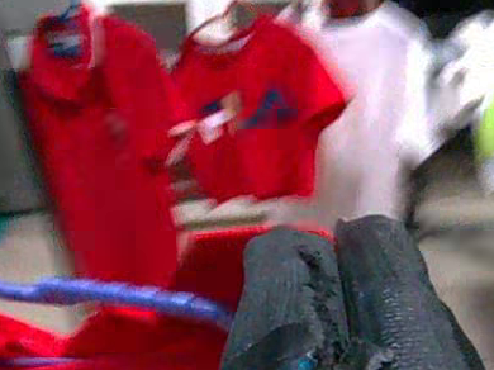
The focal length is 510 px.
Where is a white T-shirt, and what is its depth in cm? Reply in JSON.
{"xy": [378, 52], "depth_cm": 95.2}
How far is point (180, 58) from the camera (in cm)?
101.0
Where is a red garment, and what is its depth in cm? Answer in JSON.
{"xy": [262, 96], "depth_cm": 93.7}
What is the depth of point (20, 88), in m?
0.909
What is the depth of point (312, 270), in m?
0.072
